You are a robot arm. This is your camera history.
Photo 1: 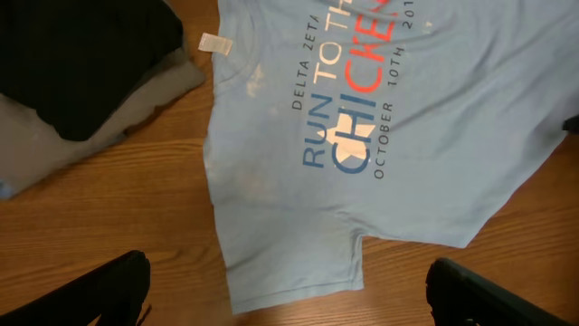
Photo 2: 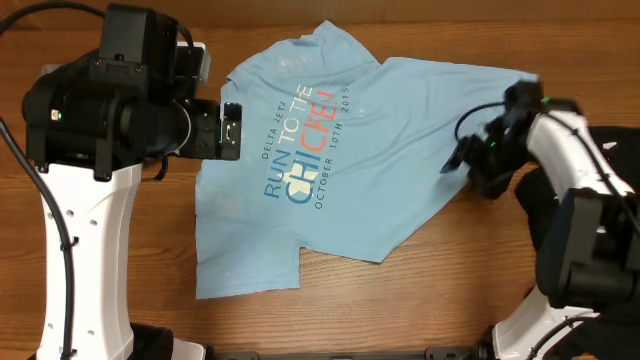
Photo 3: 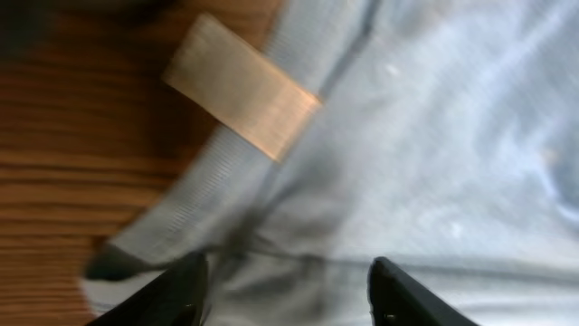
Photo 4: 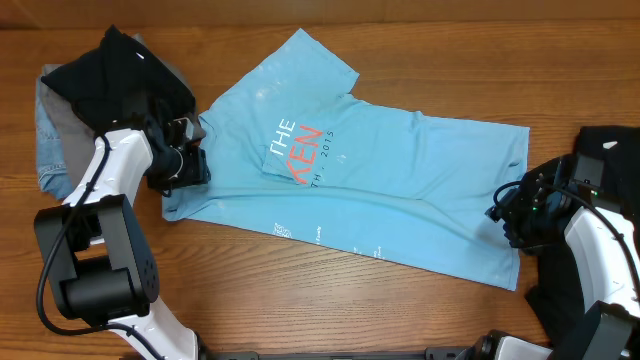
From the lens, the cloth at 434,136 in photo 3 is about 12.4 centimeters away.
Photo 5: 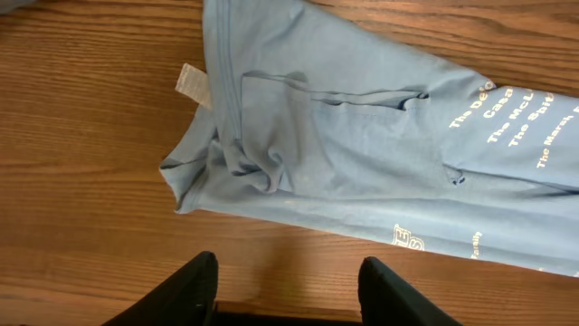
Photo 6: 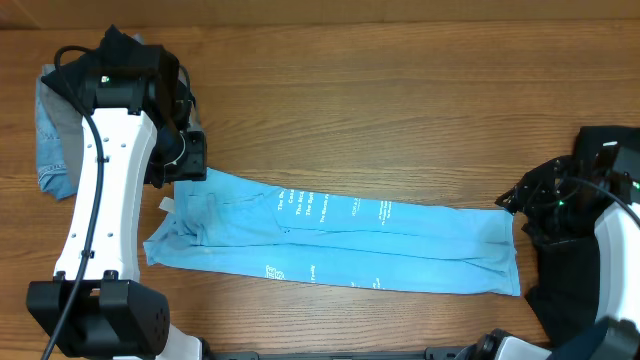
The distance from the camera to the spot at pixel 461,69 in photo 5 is 24.6 centimeters.
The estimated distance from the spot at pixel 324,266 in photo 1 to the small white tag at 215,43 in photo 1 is 36.9 centimeters.
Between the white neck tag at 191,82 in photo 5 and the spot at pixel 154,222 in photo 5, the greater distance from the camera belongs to the spot at pixel 154,222 in photo 5.
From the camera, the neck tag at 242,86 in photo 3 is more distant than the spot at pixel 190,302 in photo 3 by 2.4 centimeters.
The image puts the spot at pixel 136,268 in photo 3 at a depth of 12.0 centimeters.
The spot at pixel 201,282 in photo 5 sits 8.0 centimeters from the camera.
